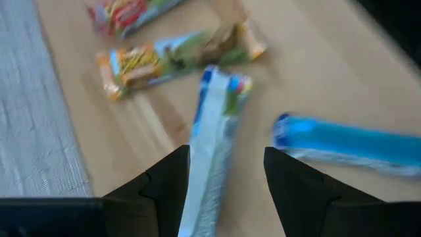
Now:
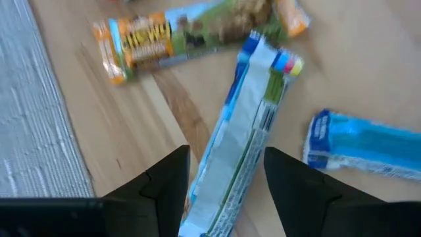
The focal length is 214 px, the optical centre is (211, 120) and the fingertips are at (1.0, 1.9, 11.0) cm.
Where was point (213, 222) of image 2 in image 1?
[196, 221]
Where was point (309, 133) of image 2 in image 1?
[273, 133]
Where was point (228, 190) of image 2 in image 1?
[205, 192]
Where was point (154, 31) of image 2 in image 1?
[145, 57]
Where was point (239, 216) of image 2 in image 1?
[219, 218]
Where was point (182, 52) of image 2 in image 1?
[167, 73]
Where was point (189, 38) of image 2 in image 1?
[173, 62]
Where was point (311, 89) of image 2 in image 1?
[271, 98]
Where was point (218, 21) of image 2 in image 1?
[195, 48]
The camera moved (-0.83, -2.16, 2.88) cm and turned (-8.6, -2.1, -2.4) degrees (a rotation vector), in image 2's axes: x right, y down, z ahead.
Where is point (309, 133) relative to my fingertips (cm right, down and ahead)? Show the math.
Same point in image 1: (273, 133)
Lens distortion: small
Without the rotation = (273, 133) rotated by (8.6, 2.1, 2.4) degrees = (282, 104)
Shift in y = 104 - 133 = -29 px
Pixels from centre = 104 - 120 = -16 px
Depth = (focal length * move down - pixels from centre * move ahead) / shift = (214 * (-2.16) - (-16) * 2.88) / (-29) = (-462.24 - (-46.08)) / (-29) = -416.16 / (-29) = 14.4 cm
Right of the camera = (x - centre x) * depth / focal length = (309 - 211) * 14.4 / 214 = 6.6 cm
Down from the camera = (y - centre y) * depth / focal length = (133 - 120) * 14.4 / 214 = 0.9 cm
Offset = (right, down, depth) - fingertips = (6.6, 0.9, 14.4) - (1.0, 1.9, 11.0) = (5.6, -1.0, 3.4) cm
Between the fingers? no
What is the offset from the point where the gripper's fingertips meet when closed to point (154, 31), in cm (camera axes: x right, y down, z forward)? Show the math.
Same point in image 1: (145, 57)
Lens distortion: small
Without the rotation = (145, 57) rotated by (8.6, 2.1, 2.4) degrees = (153, 18)
Shift in y = 18 - 31 = -13 px
Pixels from centre = 18 - 120 = -102 px
Depth = (focal length * move down - pixels from centre * move ahead) / shift = (214 * (-2.16) - (-102) * 2.88) / (-13) = (-462.24 - (-293.76)) / (-13) = -168.48 / (-13) = 13.0 cm
Right of the camera = (x - centre x) * depth / focal length = (154 - 211) * 13.0 / 214 = -3.5 cm
Down from the camera = (y - centre y) * depth / focal length = (31 - 120) * 13.0 / 214 = -5.4 cm
Offset = (right, down, depth) - fingertips = (-3.5, -5.4, 13.0) - (1.0, 1.9, 11.0) = (-4.5, -7.3, 2.0) cm
Between the fingers? no
